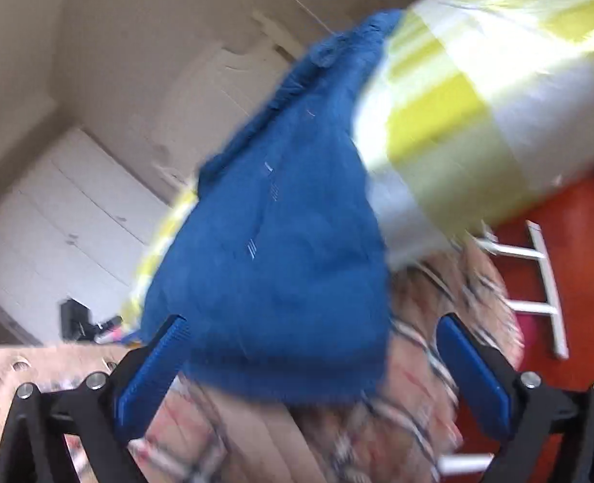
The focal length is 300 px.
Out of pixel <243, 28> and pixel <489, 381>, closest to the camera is pixel <489, 381>.
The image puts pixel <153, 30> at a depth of 1.31 m.
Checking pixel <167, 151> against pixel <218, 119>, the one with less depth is pixel <218, 119>.
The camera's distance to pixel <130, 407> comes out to 0.07 m.
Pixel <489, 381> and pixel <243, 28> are 1.65 m apart.
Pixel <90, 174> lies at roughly 2.11 m from the camera.
